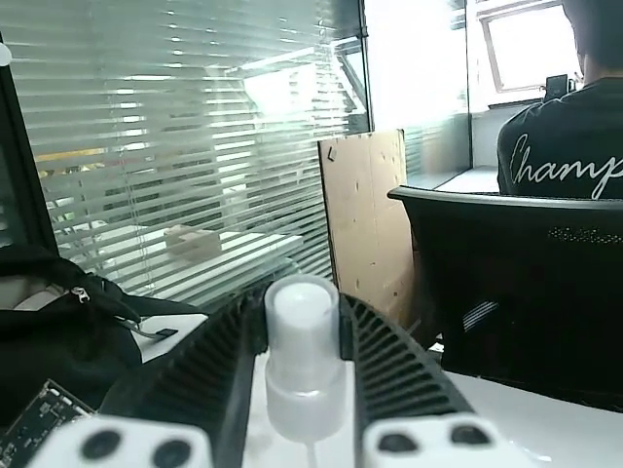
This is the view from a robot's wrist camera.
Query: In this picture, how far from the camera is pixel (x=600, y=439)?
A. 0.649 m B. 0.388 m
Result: B. 0.388 m
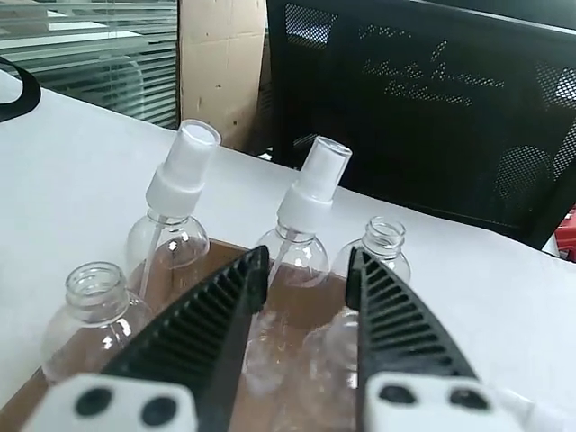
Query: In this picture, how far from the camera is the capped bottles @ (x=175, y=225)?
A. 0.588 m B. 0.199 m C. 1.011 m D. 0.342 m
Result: B. 0.199 m
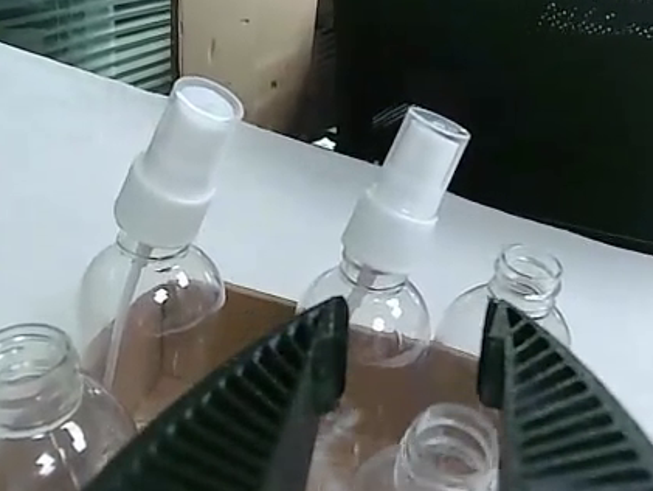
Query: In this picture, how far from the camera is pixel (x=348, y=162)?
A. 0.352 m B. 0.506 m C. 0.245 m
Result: B. 0.506 m
